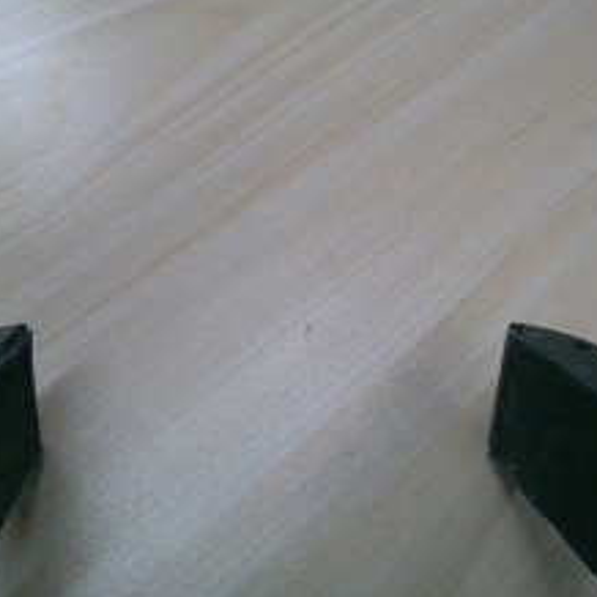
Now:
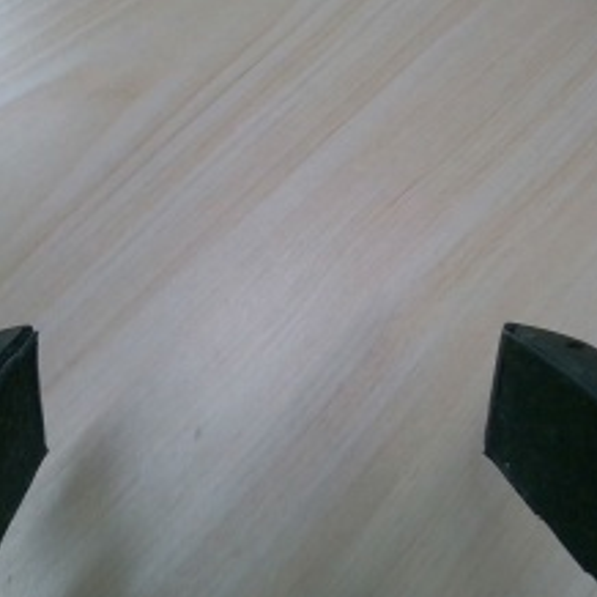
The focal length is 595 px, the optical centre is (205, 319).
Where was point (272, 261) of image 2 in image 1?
[390, 171]
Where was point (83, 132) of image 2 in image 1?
[195, 41]
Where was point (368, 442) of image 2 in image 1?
[497, 353]
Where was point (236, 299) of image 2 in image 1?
[352, 204]
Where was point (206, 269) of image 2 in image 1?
[320, 173]
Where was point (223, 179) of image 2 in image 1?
[338, 92]
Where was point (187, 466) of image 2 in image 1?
[295, 362]
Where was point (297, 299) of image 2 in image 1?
[417, 208]
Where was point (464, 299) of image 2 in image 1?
out of view
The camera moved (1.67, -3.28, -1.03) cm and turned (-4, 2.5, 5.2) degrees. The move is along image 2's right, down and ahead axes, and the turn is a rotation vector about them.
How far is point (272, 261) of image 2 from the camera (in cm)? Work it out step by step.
Same point in image 1: (390, 171)
Lens distortion: small
With the camera's turn undone = (390, 171) rotated by (4, -2.5, -5.2) degrees = (349, 113)
Parallax in y = 113 - 261 = -148 px
Pixels from centre = 113 - 319 = -206 px
Depth = (focal length * move down - pixels from centre * move ahead) / parallax = (595 * (-3.28) - (-206) * (-1.03)) / (-148) = (-1951.6 - 212.18) / (-148) = -2163.78 / (-148) = 14.6 cm
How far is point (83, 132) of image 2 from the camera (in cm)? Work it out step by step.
Same point in image 1: (195, 41)
Lens distortion: small
With the camera's turn undone = (195, 41) rotated by (4, -2.5, -5.2) degrees = (140, -9)
Parallax in y = -9 - 132 = -141 px
Pixels from centre = -9 - 319 = -328 px
Depth = (focal length * move down - pixels from centre * move ahead) / parallax = (595 * (-3.28) - (-328) * (-1.03)) / (-141) = (-1951.6 - 337.84) / (-141) = -2289.44 / (-141) = 16.2 cm
